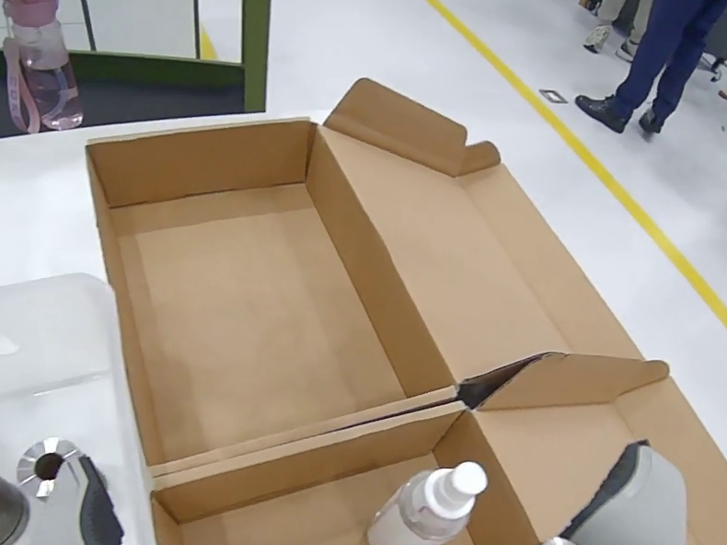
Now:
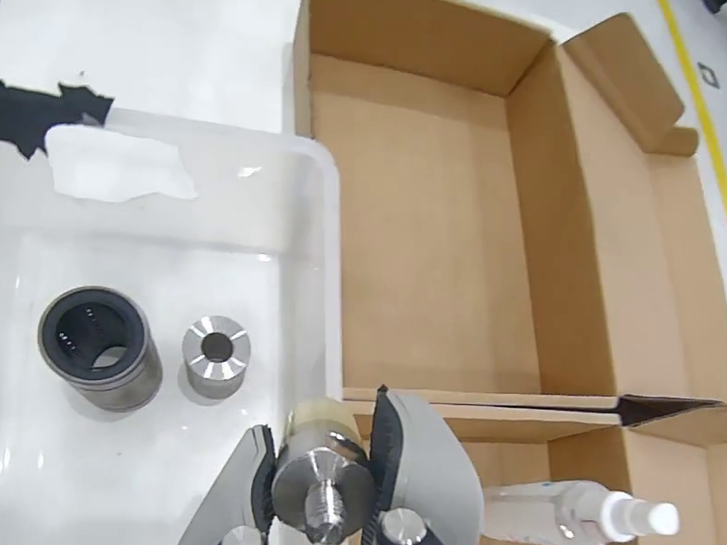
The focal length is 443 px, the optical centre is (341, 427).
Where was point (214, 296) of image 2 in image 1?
[66, 425]
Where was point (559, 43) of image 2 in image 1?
[320, 123]
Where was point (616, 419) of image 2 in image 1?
[460, 405]
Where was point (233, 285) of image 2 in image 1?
[85, 411]
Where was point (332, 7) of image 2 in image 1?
[117, 169]
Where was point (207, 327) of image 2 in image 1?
[38, 452]
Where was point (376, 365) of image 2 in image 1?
[238, 433]
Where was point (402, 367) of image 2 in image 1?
[263, 427]
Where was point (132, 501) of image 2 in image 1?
out of view
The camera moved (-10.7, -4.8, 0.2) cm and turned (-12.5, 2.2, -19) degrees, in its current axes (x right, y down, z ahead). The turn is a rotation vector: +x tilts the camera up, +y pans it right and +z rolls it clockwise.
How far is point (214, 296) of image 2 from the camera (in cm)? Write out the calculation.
Match in image 1: (66, 425)
Lens distortion: small
With the camera's turn undone = (66, 425) rotated by (12.5, -2.2, 19) degrees = (61, 226)
Disparity in x = 61 - 214 = -153 px
Pixels from centre = 61 - 341 = -280 px
Depth = (focal length · move right - pixels from centre · move ahead) / disparity = (443 · (-10.7) - (-280) · 0.2) / (-153) = (-4740.1 - (-56)) / (-153) = -4684.1 / (-153) = 30.6 cm
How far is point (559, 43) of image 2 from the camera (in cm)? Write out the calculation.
Match in image 1: (320, 123)
Lens distortion: too large to triangulate
Depth by eye ≈ 35.0 cm
